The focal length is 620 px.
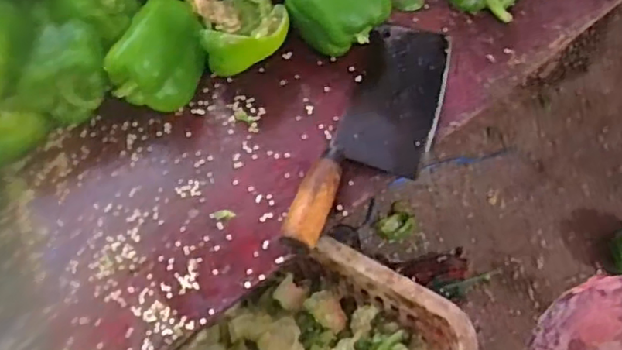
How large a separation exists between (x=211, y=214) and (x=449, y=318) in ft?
0.750

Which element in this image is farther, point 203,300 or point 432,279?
point 432,279

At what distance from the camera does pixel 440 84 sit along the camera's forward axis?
609 mm

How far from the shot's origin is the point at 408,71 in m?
0.615

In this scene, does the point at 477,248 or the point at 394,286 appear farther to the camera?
the point at 477,248

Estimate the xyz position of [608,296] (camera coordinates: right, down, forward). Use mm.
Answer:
(175, 71, 358)

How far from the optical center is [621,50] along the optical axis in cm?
104.0

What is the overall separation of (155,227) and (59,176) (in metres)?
0.115

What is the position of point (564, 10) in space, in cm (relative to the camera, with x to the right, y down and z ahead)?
(27.6, -17.9, 64.9)

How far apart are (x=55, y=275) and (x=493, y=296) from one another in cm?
53.1

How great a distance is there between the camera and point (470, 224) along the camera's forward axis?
0.881 meters

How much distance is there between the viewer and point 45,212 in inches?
22.99

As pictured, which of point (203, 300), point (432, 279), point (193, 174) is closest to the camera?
point (203, 300)

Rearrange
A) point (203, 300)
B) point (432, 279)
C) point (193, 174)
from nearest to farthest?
point (203, 300), point (193, 174), point (432, 279)

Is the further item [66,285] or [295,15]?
[295,15]

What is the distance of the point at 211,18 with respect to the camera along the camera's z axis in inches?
25.40

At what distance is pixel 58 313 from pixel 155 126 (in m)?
0.199

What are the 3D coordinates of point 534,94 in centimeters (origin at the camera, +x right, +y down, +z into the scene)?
(36.4, -13.2, 98.1)

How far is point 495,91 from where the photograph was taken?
2.030 feet

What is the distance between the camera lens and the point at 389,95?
60.7 centimetres

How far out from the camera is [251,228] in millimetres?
558

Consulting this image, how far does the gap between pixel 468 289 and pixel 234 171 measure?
1.279 feet

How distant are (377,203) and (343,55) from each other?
1.030 feet
